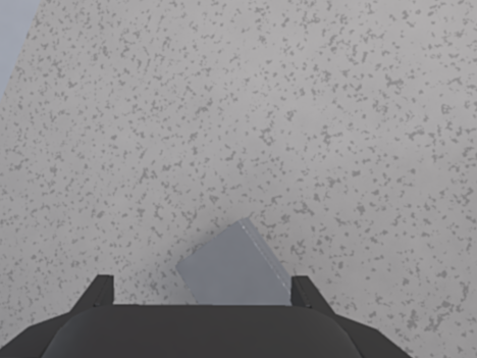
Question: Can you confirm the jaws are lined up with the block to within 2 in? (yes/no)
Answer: yes

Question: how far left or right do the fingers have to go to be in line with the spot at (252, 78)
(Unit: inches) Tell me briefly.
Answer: Just about 1.2 in right.

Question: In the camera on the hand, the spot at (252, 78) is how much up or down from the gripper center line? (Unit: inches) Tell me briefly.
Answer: Nudge it 3.3 in up.

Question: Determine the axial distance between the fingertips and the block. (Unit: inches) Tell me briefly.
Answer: About 1.5 in, forward only.

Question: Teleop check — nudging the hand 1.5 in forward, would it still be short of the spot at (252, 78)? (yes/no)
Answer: yes

